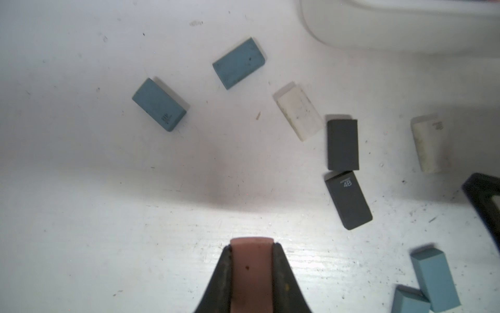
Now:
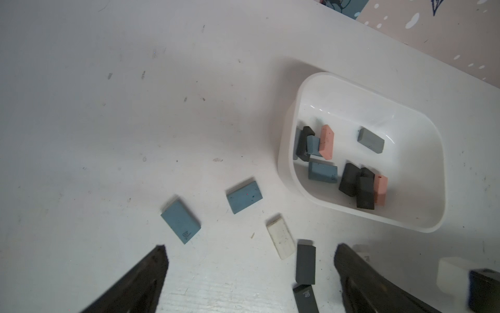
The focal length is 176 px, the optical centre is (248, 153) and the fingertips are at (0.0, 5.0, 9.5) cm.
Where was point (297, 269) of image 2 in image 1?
[330, 154]
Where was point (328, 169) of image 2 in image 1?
out of view
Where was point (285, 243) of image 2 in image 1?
[305, 118]
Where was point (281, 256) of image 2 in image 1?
[300, 136]
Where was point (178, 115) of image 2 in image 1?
out of view
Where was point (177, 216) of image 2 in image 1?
[152, 96]
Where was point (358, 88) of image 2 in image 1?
out of view
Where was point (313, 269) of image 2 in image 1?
[355, 150]
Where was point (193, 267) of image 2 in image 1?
[184, 160]
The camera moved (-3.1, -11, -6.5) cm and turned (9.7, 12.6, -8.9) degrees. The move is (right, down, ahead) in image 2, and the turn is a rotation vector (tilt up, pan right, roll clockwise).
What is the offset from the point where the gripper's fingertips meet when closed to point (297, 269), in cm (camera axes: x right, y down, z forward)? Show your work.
Same point in image 1: (330, 154)
Lens distortion: small, but non-square pixels can throw off triangulation
Estimated depth: about 23.5 cm
Right of the camera: about 6.6 cm
Down from the camera: about 14.6 cm
Offset = (right, down, depth) - fingertips = (6.6, 14.6, 23.5) - (0.0, 5.0, 9.5) = (6.6, 9.6, 14.0) cm
Is that point where the fingertips would close? no
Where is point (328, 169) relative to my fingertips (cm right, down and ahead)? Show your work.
Same point in image 1: out of view, so can't triangulate
Estimated depth: about 26.5 cm
Right of the camera = (x - centre x) * depth / focal length = (328 - 248) * 26.5 / 176 = 12.0 cm
Down from the camera = (y - centre y) * depth / focal length = (169 - 153) * 26.5 / 176 = 2.4 cm
Offset = (right, down, depth) - fingertips = (12.0, 2.4, 26.5) - (0.0, 5.0, 9.5) = (12.0, -2.6, 17.0) cm
Is that point where the fingertips would close? no
